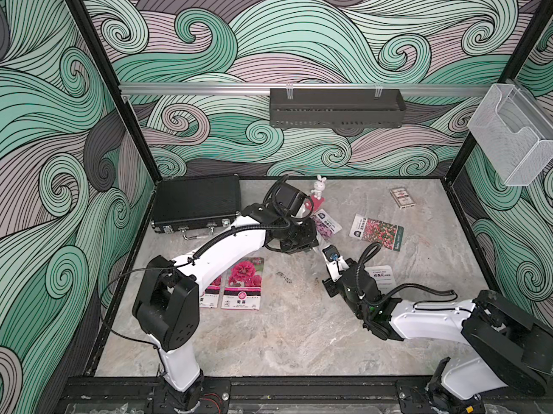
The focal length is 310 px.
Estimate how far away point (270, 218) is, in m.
0.620
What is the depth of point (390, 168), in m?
1.246
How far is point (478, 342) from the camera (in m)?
0.452
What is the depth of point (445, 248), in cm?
103.1
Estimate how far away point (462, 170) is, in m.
1.206
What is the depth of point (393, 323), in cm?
61.8
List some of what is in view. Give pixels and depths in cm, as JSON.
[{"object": "small seed packet", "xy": [403, 199], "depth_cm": 114.5}]
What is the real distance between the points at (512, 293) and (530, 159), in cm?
43.2
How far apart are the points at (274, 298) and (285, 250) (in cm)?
21.8
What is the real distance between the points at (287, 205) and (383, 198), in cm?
60.8
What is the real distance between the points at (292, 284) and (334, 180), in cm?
48.4
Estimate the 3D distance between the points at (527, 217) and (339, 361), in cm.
67.0
